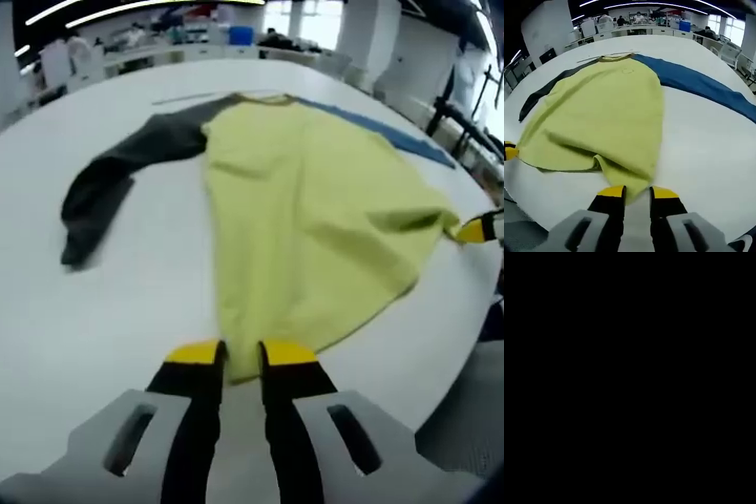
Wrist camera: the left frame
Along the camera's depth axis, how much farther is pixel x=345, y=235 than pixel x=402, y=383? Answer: About 59 millimetres.
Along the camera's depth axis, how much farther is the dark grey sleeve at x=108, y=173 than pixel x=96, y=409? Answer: About 94 millimetres.
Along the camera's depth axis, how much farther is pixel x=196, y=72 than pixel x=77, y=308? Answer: About 395 millimetres.
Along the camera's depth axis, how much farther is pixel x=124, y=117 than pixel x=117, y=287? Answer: About 155 millimetres.
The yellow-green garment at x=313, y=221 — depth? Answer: About 176 millimetres.
